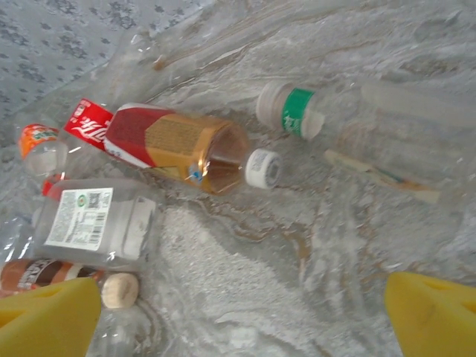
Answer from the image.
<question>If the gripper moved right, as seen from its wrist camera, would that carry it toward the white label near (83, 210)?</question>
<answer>no</answer>
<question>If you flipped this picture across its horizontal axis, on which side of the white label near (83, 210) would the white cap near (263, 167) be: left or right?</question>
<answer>right</answer>
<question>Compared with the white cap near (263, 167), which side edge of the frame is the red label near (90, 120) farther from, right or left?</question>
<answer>right</answer>
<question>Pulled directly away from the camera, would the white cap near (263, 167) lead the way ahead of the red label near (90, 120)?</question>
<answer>no</answer>
